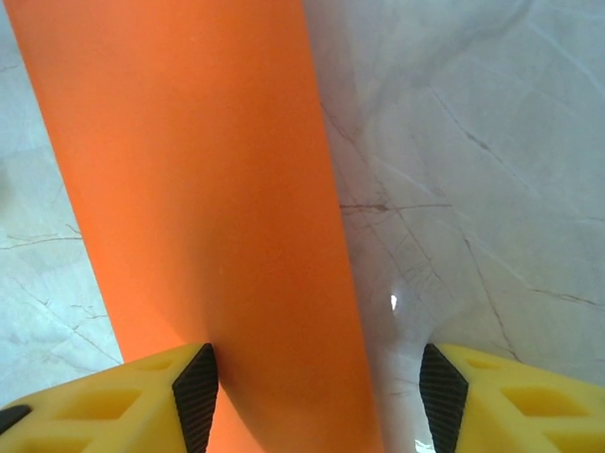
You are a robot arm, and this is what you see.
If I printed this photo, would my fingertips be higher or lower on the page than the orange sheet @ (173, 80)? lower
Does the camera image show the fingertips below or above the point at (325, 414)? above
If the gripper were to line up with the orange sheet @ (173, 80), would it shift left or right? left
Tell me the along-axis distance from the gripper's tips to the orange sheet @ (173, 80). 1.1 inches
